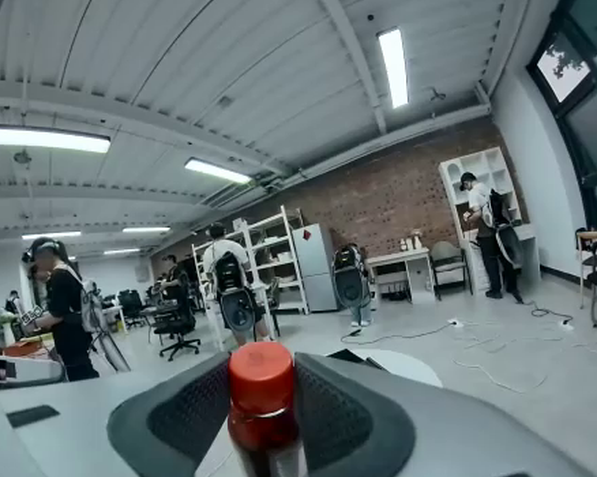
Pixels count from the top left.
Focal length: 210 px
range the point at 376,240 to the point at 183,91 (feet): 11.3
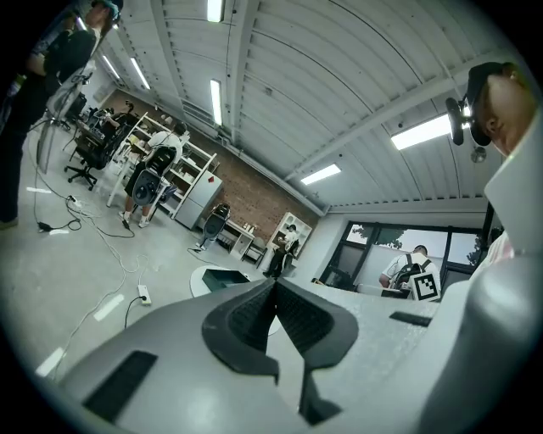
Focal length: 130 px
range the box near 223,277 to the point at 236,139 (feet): 12.5
